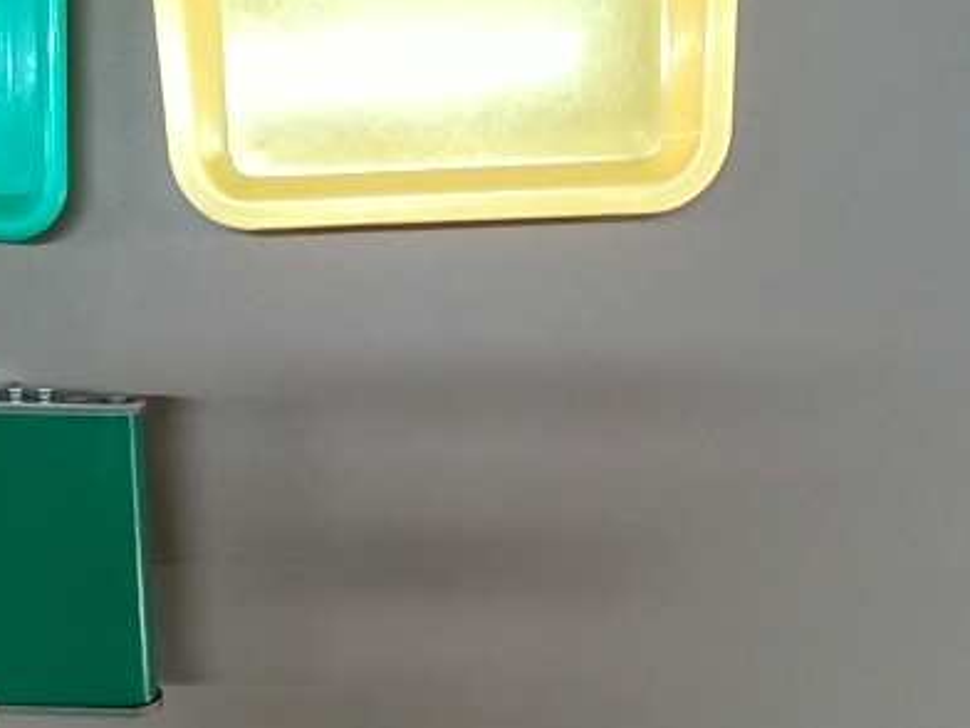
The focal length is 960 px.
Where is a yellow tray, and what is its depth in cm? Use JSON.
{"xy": [399, 48], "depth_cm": 46.2}
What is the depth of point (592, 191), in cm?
45.7
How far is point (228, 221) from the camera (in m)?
0.46
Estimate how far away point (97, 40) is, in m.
0.46
